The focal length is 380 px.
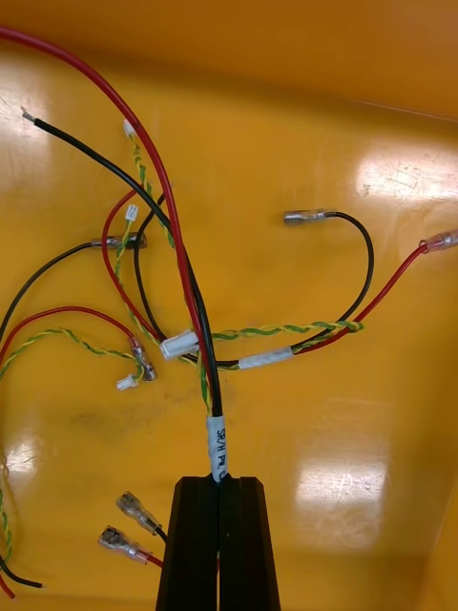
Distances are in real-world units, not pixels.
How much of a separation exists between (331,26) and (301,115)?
0.146 feet

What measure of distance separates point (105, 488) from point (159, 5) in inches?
7.90

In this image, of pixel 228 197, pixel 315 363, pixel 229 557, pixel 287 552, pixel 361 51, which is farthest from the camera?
pixel 287 552

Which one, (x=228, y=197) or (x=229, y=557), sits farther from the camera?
(x=228, y=197)

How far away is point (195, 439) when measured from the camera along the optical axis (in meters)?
0.184

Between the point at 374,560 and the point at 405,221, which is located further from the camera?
the point at 374,560

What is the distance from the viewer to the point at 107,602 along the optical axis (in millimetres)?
201

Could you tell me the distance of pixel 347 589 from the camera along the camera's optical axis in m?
0.215

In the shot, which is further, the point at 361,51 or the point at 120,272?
the point at 120,272

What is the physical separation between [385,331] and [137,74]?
15.5 cm

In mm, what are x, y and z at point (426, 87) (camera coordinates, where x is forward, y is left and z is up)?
(135, -75, 79)

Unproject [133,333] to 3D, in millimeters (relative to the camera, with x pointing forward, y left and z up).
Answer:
(169, 39, -13)

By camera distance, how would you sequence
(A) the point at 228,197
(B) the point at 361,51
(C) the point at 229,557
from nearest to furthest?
(C) the point at 229,557
(B) the point at 361,51
(A) the point at 228,197

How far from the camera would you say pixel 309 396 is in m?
0.183

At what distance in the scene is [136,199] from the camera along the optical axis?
0.157 metres

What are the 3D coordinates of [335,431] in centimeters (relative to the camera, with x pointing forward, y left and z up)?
(18.9, -5.8, -6.3)

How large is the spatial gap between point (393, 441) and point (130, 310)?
148mm

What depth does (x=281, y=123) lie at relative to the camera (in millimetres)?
154

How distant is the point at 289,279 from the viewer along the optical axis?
169mm

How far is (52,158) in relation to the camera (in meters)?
0.151

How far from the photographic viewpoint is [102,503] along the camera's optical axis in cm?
18.9

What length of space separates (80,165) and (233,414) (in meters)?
0.130

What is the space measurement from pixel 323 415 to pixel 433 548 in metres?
0.110
